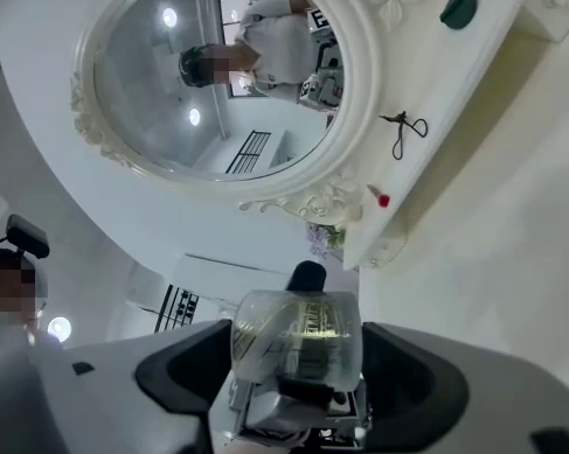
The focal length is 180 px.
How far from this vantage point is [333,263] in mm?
695

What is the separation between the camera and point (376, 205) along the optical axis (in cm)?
29.8

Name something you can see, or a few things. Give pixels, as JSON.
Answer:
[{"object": "clear cap", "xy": [299, 335]}]

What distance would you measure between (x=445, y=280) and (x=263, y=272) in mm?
1081

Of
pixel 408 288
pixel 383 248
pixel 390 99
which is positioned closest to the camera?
pixel 390 99

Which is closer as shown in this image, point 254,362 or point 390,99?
point 254,362

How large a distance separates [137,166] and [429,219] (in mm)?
706

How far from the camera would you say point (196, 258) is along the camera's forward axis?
125.0cm

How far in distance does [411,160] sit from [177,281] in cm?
146.0

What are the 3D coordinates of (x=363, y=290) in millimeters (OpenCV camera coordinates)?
(251, 198, 506)

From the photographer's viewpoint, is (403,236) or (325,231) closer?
(403,236)

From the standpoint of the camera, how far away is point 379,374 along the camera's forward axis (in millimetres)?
68

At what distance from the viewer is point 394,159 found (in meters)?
0.234

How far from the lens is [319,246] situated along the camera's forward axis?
0.541 meters

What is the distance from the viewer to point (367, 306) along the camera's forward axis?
45.3cm

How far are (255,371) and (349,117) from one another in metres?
0.315

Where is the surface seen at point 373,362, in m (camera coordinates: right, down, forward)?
(0.049, 0.074, 0.075)

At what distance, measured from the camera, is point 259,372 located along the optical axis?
84 mm
